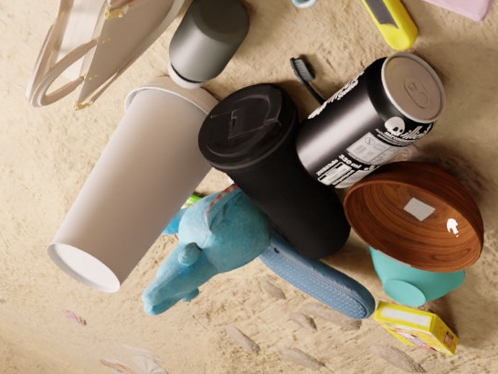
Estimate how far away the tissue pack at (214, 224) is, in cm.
110.5
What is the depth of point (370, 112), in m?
0.744
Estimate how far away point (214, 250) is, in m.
0.908
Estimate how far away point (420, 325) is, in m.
1.058
